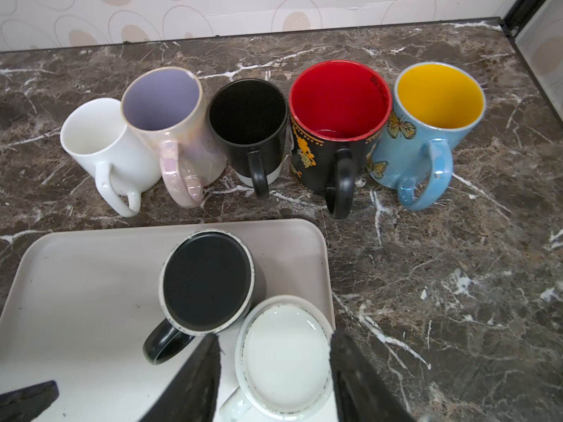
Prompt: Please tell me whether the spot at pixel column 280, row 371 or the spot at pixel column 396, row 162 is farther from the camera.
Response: the spot at pixel column 396, row 162

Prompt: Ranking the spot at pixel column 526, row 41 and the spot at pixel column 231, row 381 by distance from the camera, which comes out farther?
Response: the spot at pixel column 526, row 41

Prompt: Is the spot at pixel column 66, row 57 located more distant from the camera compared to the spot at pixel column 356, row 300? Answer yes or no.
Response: yes

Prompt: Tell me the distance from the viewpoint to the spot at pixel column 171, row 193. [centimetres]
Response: approximately 24.6 cm

